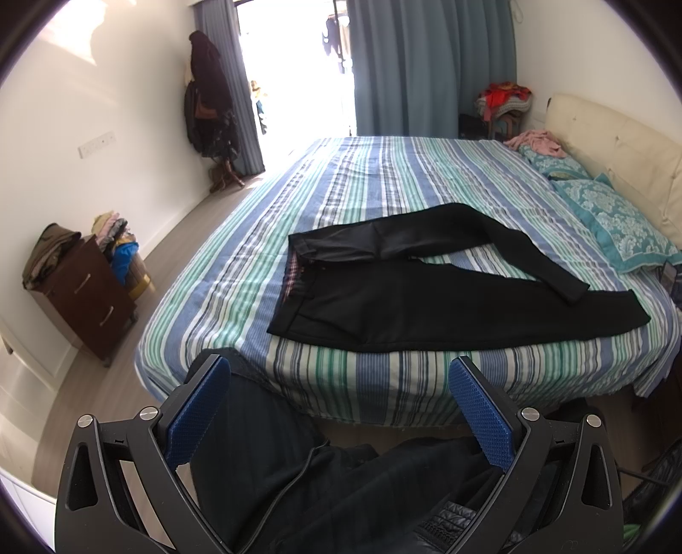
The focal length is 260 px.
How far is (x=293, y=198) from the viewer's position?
0.935m

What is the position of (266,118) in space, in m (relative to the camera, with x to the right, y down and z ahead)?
(-0.922, -2.114, 2.808)

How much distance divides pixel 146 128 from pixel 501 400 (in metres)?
2.479

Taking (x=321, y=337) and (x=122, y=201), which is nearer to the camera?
(x=321, y=337)

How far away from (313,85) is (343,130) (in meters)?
0.772

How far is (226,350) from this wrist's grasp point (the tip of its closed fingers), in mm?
336

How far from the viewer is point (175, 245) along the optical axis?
5.922 ft

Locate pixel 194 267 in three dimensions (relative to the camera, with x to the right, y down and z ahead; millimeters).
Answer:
(-405, -43, 661)

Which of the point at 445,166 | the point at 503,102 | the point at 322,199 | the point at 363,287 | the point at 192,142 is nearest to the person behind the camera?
the point at 363,287

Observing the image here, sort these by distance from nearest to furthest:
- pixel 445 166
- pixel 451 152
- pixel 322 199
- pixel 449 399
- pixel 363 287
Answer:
pixel 449 399, pixel 363 287, pixel 322 199, pixel 445 166, pixel 451 152

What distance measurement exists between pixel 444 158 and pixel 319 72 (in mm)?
2421

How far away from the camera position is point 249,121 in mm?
2328

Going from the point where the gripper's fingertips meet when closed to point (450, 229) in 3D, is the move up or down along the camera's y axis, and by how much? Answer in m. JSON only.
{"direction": "up", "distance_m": 0.175}

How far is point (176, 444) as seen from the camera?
0.195 feet

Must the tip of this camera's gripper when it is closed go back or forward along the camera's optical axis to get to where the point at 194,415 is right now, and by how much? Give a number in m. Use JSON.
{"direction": "back", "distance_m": 0.055}

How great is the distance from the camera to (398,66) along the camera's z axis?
179.4 cm

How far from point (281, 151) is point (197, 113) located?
1.438 m

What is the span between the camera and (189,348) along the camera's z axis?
1.485ft

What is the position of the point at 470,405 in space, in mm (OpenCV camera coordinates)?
(53, 49, 87)

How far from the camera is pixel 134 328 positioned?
3.779ft

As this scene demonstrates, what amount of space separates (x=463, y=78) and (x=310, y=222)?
2432 millimetres

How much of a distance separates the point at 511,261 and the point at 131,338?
169.9 cm

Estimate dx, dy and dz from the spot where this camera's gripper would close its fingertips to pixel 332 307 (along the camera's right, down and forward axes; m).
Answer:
(-0.010, 0.009, 0.341)

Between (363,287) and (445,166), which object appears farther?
(445,166)

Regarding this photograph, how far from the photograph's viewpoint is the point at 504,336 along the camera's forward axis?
385 mm

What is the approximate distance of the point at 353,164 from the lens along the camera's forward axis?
1186 mm

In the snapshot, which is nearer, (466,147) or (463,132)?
(466,147)
